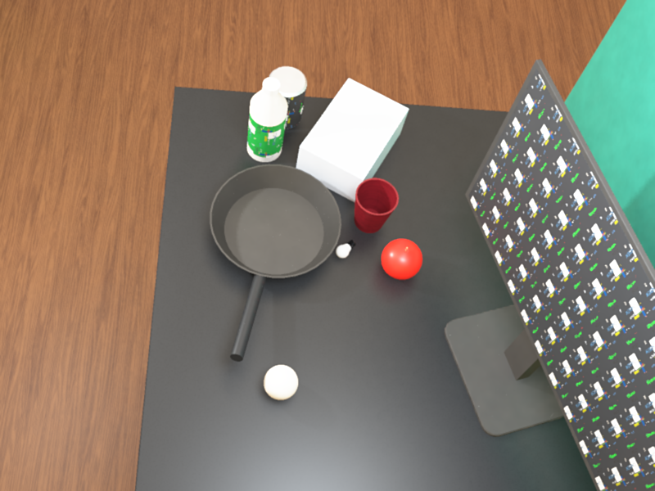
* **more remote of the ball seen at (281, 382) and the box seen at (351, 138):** The box.
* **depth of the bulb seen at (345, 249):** 1.5 meters.
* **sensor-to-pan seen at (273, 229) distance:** 1.5 meters.
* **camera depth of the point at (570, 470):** 1.4 meters.
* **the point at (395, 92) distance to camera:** 2.7 meters.
